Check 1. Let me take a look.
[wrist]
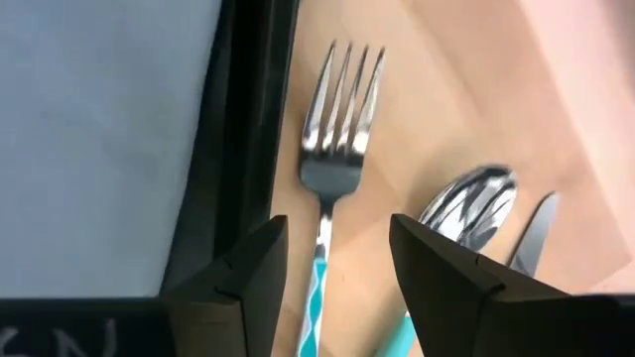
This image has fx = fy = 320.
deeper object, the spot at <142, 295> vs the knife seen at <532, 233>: The knife seen at <532, 233>.
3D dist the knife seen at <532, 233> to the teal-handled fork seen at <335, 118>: 12.3 centimeters.
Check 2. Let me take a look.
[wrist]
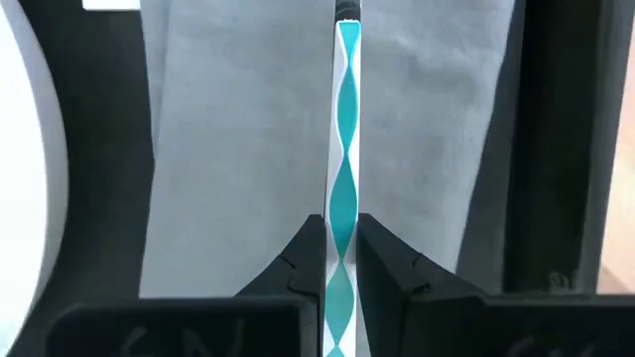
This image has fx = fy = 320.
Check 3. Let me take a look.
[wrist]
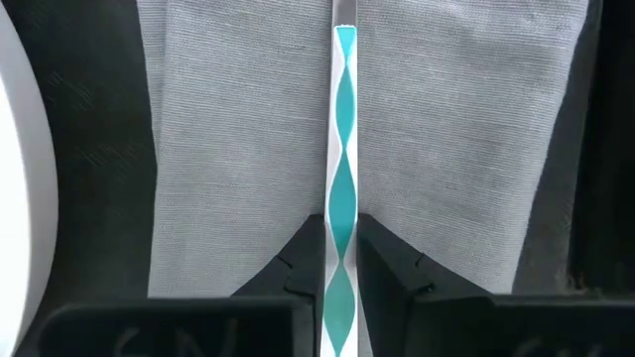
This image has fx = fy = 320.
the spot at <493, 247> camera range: 10.3 centimeters.
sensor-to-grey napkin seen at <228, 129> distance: 9.9 centimeters.
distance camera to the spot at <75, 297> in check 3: 12.1 centimeters.
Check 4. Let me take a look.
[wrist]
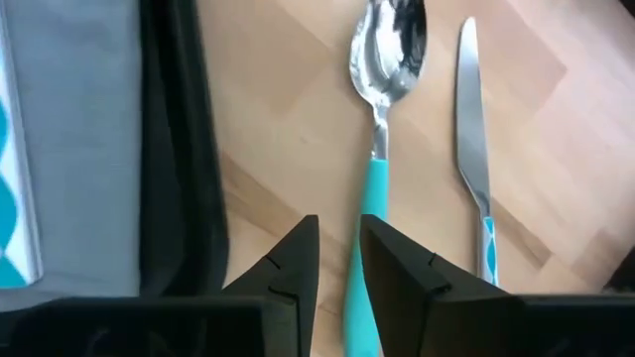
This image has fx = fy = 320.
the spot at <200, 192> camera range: 14.8 centimeters.
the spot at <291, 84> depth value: 16.5 centimeters.
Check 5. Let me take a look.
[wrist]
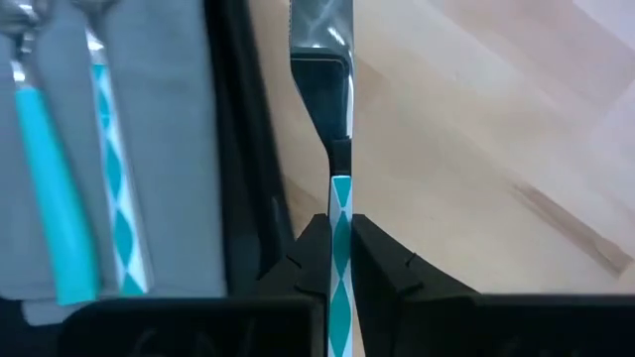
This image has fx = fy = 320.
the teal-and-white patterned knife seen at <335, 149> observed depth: 10.2 centimeters.
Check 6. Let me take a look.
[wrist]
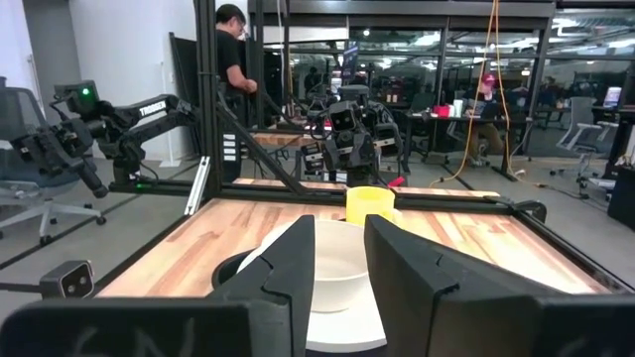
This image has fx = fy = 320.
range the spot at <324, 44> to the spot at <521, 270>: 352.3 centimeters.
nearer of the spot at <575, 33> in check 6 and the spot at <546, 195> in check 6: The spot at <546, 195> in check 6.
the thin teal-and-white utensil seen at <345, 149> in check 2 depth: 10.0 centimeters.
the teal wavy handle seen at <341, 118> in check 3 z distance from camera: 9.4 centimeters.
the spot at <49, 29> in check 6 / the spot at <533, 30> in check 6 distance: 559.6 centimeters.
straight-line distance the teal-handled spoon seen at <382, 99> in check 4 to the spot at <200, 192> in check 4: 10.4 centimeters.
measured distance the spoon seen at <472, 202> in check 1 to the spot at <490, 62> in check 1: 6.3 centimeters.
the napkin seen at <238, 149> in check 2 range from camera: 12.3 centimeters.
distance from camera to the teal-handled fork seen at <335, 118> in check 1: 13.8 centimeters.
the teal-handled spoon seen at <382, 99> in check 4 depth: 17.3 centimeters.
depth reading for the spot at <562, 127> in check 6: 413.9 centimeters.
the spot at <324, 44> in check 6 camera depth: 363.7 centimeters.
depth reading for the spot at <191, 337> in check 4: 3.6 centimeters.
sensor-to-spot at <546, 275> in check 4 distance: 20.4 centimeters.
